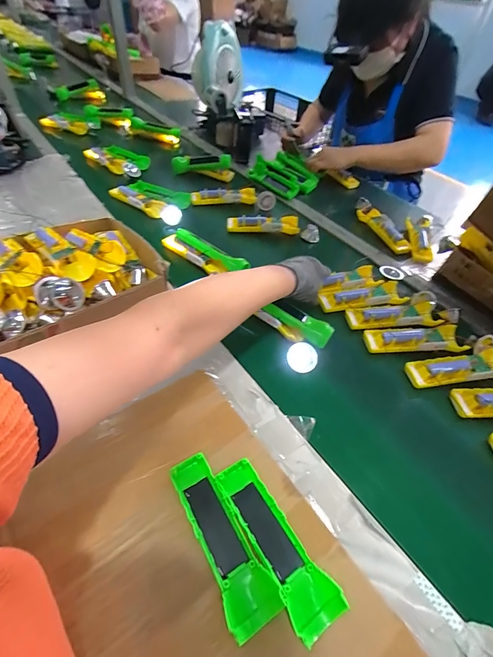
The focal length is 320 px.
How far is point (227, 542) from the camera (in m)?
0.31
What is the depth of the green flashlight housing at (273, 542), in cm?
32.4
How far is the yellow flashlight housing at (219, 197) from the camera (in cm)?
79.9
